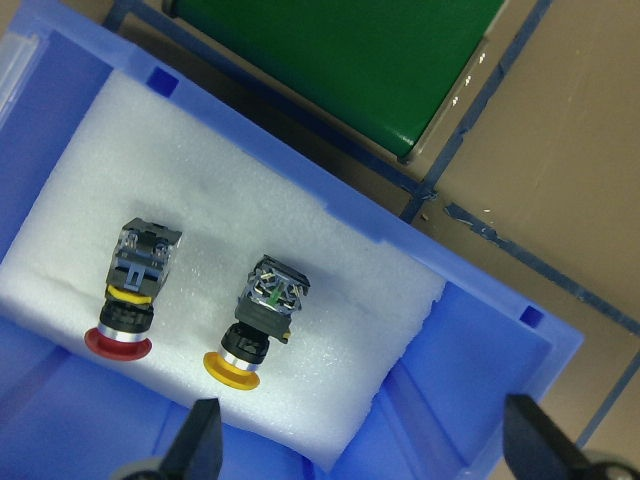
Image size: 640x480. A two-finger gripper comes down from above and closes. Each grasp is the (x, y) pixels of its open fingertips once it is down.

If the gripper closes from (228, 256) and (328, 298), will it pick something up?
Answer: Yes

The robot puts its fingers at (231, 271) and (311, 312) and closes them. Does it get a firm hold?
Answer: Yes

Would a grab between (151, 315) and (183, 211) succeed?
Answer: Yes

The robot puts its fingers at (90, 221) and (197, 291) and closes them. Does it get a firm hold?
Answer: No

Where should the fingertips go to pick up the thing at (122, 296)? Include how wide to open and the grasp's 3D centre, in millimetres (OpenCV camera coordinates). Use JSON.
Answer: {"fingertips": [[114, 208], [180, 304]], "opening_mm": 70, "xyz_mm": [-108, 10, 286]}

